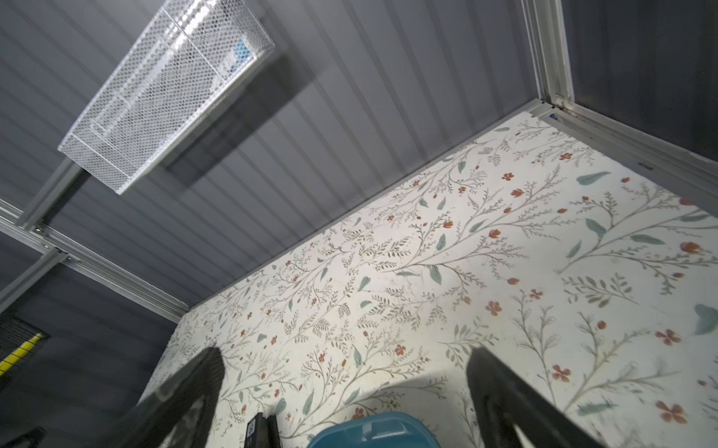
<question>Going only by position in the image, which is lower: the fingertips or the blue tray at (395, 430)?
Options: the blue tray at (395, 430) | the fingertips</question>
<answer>the blue tray at (395, 430)</answer>
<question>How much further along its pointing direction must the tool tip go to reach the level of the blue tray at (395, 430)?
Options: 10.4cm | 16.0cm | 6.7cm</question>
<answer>6.7cm</answer>
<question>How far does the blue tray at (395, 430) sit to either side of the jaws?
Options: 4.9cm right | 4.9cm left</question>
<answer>4.9cm right</answer>
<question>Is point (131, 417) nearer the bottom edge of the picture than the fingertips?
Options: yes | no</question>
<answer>yes</answer>
